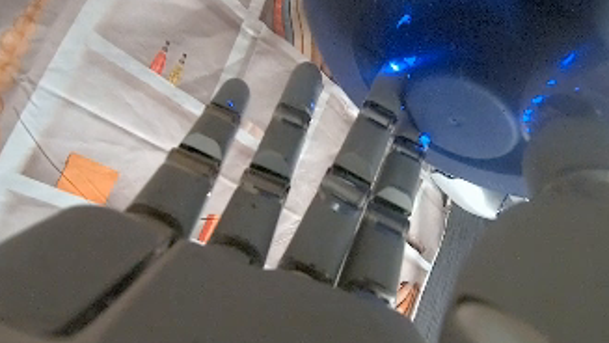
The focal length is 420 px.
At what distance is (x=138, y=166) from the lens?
530 millimetres

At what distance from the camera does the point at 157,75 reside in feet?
1.75

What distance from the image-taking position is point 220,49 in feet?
1.92

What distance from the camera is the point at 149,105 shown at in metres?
0.53

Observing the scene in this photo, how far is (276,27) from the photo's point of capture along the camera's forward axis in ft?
2.12

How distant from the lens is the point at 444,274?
1.01 metres

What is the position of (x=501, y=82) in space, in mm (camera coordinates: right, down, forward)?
(54, -22, 110)

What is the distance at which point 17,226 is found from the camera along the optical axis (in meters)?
0.46

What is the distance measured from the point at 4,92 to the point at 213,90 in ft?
0.76

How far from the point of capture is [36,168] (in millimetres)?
460

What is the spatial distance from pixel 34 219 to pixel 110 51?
0.19 meters

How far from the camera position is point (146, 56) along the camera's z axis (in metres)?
0.52

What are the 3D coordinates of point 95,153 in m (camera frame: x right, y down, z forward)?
(-0.237, -0.019, 0.496)

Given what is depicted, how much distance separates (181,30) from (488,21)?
1.646ft

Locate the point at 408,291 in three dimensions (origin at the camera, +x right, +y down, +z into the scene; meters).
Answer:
(0.246, 0.259, 0.958)

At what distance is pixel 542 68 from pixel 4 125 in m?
0.49
